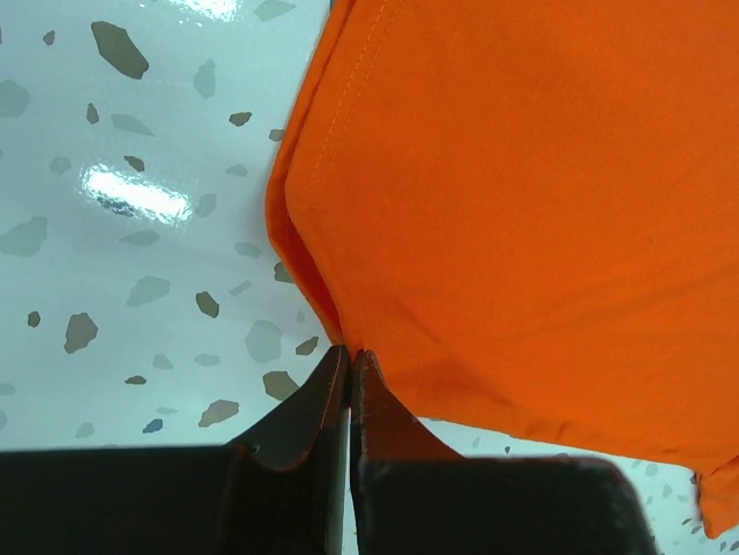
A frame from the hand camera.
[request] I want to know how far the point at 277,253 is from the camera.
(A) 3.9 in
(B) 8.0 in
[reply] (B) 8.0 in
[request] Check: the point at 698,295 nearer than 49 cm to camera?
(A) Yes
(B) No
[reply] (A) Yes
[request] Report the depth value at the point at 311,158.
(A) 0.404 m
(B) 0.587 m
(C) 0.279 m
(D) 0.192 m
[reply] (D) 0.192 m
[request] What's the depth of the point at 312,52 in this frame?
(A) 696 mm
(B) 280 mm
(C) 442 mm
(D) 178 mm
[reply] (D) 178 mm
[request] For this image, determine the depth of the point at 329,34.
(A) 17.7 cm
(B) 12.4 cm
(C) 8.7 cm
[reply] (A) 17.7 cm
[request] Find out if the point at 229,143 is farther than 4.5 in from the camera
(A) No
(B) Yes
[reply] (B) Yes
